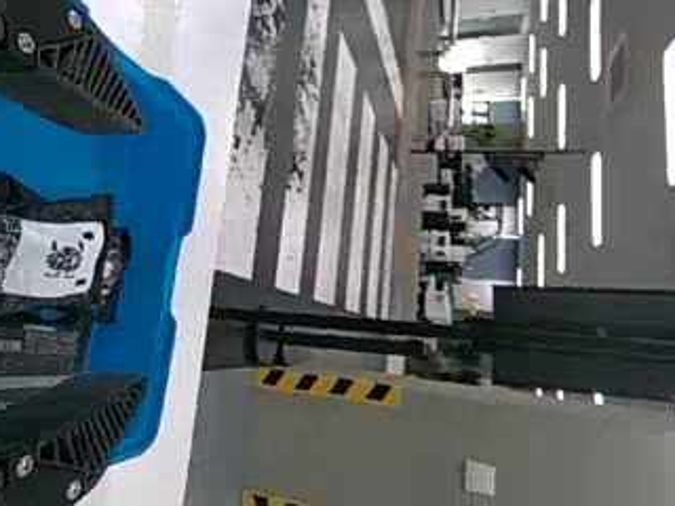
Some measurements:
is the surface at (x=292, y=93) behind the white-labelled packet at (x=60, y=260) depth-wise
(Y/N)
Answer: Y
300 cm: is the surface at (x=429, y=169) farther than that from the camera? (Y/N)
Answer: Y
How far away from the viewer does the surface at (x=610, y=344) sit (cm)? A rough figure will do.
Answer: ~142 cm
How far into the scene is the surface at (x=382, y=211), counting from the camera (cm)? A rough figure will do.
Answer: ~591 cm
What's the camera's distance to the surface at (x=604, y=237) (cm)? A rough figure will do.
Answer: ~616 cm
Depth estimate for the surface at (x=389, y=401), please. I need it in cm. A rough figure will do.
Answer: ~227 cm
